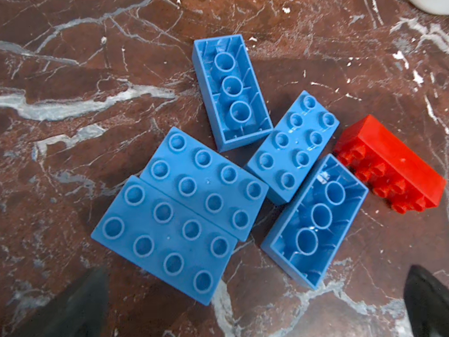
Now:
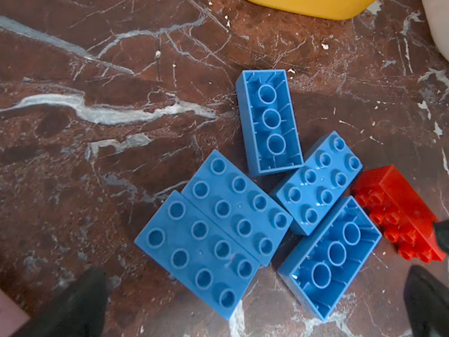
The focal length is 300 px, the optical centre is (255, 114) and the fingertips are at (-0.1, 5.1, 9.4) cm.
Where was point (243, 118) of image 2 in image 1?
[203, 92]
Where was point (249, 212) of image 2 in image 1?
[218, 186]
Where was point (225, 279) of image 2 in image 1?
[198, 261]
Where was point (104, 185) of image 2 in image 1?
[56, 184]
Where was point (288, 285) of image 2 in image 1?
[275, 260]
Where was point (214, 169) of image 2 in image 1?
[174, 147]
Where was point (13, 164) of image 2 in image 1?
out of view
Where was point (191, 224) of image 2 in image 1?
[153, 208]
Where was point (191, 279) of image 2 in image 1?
[160, 267]
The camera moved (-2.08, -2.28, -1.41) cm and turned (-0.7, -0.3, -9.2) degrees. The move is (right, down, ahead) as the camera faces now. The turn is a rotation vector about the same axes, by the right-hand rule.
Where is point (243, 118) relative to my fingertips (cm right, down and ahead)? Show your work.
In image 1: (203, 92)
Lens distortion: small
Without the rotation = (203, 92) rotated by (0.7, 0.3, 9.2) degrees = (209, 80)
Disparity in y = 80 - 118 = -38 px
Pixels from centre = 80 - 114 = -34 px
Depth = (focal length · move down - pixels from centre · move ahead) / disparity = (300 · (-2.28) - (-34) · (-1.41)) / (-38) = (-684 - 47.94) / (-38) = -731.94 / (-38) = 19.3 cm
Right of the camera = (x - centre x) · depth / focal length = (243 - 255) · 19.3 / 300 = -0.8 cm
Down from the camera = (y - centre y) · depth / focal length = (118 - 114) · 19.3 / 300 = 0.3 cm
From the fingertips = (right, down, depth) - fingertips = (-0.8, 0.3, 19.3) - (-0.1, 5.1, 9.4) = (-0.7, -4.8, 9.9) cm
Between the fingers? no
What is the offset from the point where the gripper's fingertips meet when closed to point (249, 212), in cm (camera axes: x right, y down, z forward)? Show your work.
In image 1: (218, 186)
Lens distortion: small
Without the rotation = (218, 186) rotated by (0.7, 0.3, 9.2) degrees = (209, 175)
Disparity in x = 209 - 249 = -40 px
Pixels from centre = 209 - 255 = -46 px
Depth = (focal length · move right - pixels from centre · move ahead) / disparity = (300 · (-2.08) - (-46) · (-1.41)) / (-40) = (-624 - 64.86) / (-40) = -688.86 / (-40) = 17.2 cm
Right of the camera ≈ -0.3 cm
Down from the camera ≈ 5.2 cm
From the fingertips = (right, down, depth) - fingertips = (-0.3, 5.2, 17.2) - (-0.1, 5.1, 9.4) = (-0.2, 0.1, 7.8) cm
Between the fingers? no
